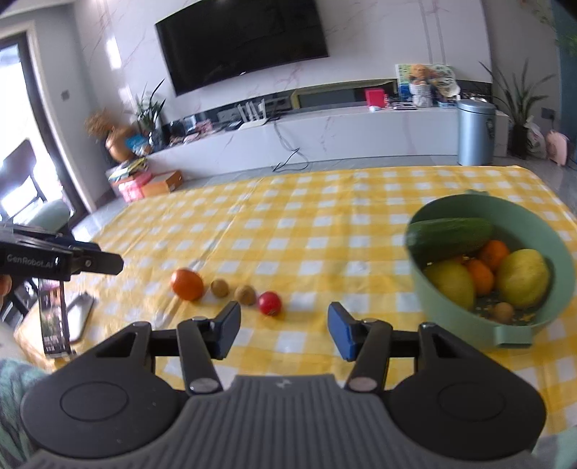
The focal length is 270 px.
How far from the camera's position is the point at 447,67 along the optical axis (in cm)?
130.0

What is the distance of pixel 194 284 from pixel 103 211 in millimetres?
2509

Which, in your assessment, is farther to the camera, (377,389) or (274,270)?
(274,270)

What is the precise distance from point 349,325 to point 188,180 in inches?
87.84

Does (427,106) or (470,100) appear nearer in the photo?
(470,100)

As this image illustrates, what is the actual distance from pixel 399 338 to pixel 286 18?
193.6 centimetres

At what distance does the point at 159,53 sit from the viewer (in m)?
1.66

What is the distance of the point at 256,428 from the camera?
0.138 feet

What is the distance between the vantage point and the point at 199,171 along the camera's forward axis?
2.03m

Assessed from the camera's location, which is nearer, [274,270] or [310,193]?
[274,270]

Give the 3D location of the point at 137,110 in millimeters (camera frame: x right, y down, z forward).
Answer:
(-1324, -1190, 1975)

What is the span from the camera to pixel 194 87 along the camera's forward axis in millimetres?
1753

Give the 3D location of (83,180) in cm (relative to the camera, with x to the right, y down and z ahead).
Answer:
(-208.0, -64.8, 218.6)

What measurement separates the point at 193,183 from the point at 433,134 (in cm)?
177.1

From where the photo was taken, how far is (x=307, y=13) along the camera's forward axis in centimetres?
126.8

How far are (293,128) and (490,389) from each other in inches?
71.31

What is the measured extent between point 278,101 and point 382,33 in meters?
0.93

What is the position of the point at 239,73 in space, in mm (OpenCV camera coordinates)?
(-320, -1204, 1633)

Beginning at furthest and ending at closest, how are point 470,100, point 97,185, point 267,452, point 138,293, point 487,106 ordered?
point 97,185 > point 470,100 > point 487,106 > point 138,293 > point 267,452

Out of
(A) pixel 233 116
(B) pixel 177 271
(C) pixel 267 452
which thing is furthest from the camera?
(A) pixel 233 116

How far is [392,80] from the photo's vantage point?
60.17 inches

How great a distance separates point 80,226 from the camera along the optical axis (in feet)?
6.99

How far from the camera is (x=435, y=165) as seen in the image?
55.99 inches
